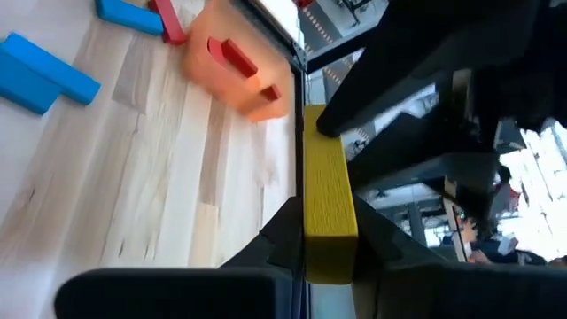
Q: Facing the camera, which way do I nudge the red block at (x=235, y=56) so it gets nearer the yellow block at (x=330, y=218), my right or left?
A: left
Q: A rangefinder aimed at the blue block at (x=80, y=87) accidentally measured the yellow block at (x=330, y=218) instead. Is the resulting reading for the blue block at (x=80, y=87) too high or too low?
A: too low
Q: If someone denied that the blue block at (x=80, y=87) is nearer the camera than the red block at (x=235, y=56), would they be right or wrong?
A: wrong
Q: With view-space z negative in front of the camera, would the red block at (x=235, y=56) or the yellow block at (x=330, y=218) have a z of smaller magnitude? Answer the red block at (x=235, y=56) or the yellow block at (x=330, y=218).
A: the yellow block
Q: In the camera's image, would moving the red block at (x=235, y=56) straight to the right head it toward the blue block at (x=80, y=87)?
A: no
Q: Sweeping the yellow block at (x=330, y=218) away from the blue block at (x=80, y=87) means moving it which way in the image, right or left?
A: right
